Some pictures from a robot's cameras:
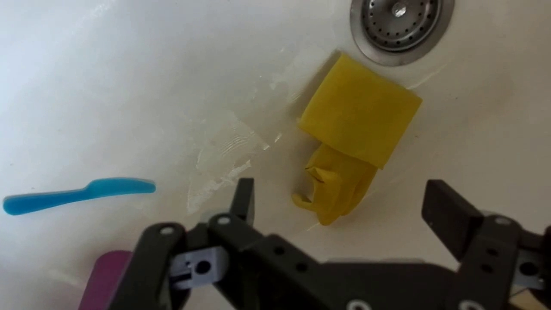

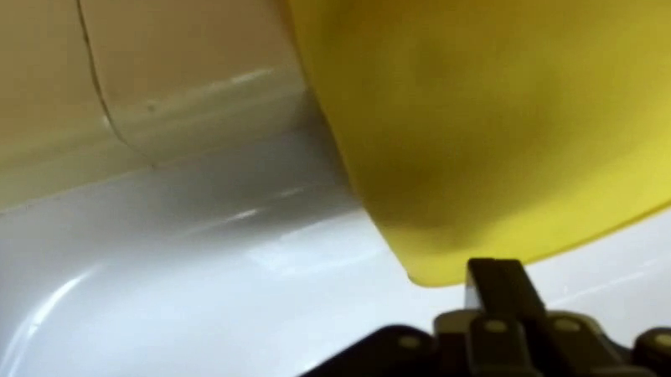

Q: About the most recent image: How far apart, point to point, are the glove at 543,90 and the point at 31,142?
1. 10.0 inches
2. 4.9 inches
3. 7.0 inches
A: 2. 4.9 inches
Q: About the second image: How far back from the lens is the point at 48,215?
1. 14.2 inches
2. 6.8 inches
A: 2. 6.8 inches
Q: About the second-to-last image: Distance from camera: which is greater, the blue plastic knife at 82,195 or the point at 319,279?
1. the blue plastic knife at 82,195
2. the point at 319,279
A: 1. the blue plastic knife at 82,195
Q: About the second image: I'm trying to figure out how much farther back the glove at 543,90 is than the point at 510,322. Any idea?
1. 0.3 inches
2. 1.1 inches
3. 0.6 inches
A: 2. 1.1 inches
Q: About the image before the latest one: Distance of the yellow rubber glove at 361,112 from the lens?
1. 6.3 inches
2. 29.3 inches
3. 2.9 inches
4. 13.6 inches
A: 4. 13.6 inches
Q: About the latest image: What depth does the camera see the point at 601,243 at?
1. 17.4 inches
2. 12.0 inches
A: 2. 12.0 inches
